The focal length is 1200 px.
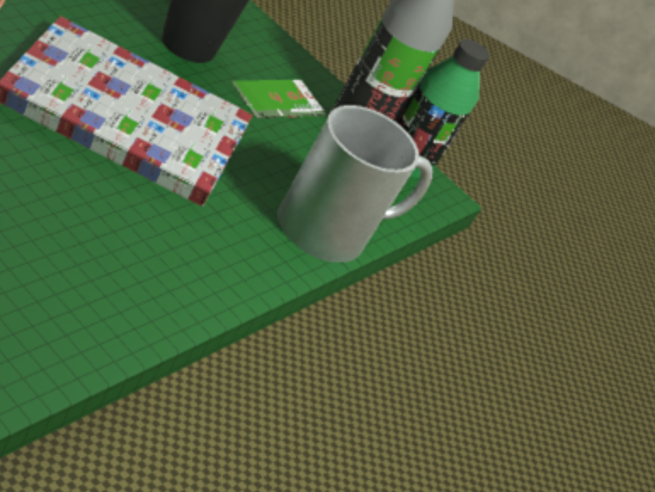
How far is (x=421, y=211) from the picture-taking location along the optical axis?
1.126 metres

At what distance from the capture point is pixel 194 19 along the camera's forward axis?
1.110 meters

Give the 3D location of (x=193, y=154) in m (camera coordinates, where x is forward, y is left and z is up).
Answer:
(1.011, 0.114, 0.078)

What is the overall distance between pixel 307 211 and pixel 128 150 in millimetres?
156

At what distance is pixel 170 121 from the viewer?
1.031 metres

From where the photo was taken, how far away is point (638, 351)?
9.103ft

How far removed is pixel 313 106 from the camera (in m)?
1.178

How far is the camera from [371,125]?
1.017 metres

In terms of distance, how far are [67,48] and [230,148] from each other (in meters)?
0.171

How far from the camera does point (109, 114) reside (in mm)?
1001

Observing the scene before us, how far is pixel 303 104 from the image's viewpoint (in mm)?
1172

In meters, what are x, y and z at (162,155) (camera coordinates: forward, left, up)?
(0.992, 0.137, 0.075)

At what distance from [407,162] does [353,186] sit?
0.209ft

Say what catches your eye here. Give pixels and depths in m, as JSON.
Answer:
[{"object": "card", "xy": [278, 97], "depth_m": 1.162}, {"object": "bottle", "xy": [405, 40], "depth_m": 1.089}, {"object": "book", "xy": [125, 109], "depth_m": 1.016}]
